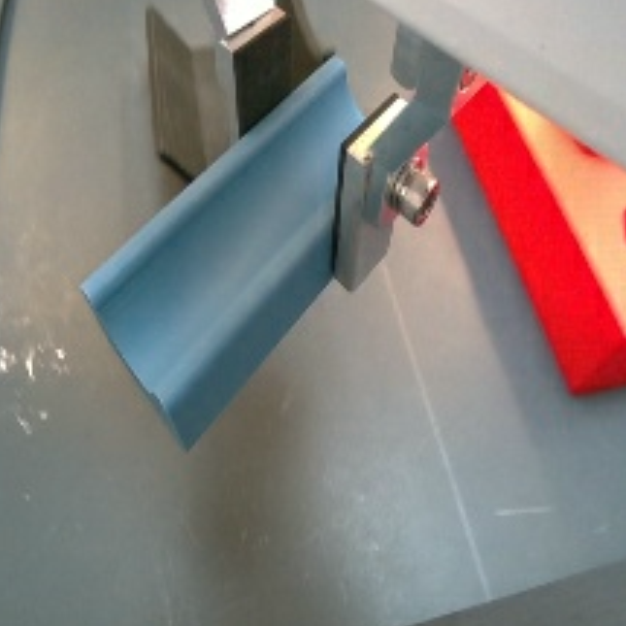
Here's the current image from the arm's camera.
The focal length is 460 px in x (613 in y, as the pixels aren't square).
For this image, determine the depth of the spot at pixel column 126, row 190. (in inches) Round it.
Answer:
12 in.
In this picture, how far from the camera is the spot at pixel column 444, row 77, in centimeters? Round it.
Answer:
11 cm.
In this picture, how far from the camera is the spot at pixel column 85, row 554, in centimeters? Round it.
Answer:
20 cm.
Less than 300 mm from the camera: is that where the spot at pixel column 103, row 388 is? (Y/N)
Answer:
Y.
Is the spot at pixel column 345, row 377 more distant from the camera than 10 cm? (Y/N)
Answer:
Y.
